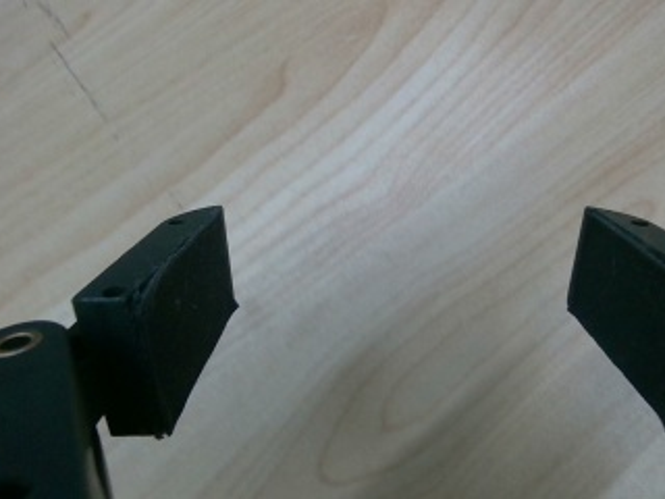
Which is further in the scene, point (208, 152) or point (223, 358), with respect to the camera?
point (208, 152)

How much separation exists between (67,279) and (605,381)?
172mm

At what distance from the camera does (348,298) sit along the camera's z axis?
139mm

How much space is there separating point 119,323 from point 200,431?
0.075 meters

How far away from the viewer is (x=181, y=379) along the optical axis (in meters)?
0.083

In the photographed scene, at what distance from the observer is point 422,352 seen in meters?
0.128

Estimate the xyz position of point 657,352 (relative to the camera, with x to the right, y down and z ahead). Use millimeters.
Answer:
(56, 18, 73)

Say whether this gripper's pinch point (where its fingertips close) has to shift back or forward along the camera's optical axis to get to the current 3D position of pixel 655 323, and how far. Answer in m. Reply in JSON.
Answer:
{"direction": "back", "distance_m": 0.038}

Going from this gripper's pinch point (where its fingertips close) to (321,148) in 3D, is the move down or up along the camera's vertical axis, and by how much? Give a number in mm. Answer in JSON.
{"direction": "up", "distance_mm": 42}

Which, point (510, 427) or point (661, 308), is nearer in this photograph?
point (661, 308)

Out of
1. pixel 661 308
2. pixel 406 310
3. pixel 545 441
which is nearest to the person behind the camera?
pixel 661 308

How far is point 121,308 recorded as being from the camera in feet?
0.230

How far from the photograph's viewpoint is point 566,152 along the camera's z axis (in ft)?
0.464

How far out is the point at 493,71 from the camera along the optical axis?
0.159 m

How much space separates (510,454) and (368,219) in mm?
80

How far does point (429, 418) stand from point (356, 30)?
0.147 metres

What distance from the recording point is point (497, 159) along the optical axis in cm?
14.6

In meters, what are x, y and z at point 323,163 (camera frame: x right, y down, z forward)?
(-0.003, -0.030, 0.158)

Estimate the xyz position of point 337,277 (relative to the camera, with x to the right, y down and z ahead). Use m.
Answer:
(0.002, 0.009, 0.142)

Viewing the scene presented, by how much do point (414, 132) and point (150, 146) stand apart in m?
0.100

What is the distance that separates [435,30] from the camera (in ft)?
0.563

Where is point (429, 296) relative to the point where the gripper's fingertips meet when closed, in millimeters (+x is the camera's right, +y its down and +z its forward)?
(9, 8, 23)

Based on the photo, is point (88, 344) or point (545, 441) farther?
point (545, 441)

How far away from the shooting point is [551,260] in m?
0.130

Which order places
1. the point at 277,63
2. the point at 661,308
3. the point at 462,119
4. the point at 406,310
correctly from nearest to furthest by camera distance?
the point at 661,308
the point at 406,310
the point at 462,119
the point at 277,63

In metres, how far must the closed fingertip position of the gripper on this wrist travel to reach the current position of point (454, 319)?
0.028

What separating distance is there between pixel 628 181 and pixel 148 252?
0.138m
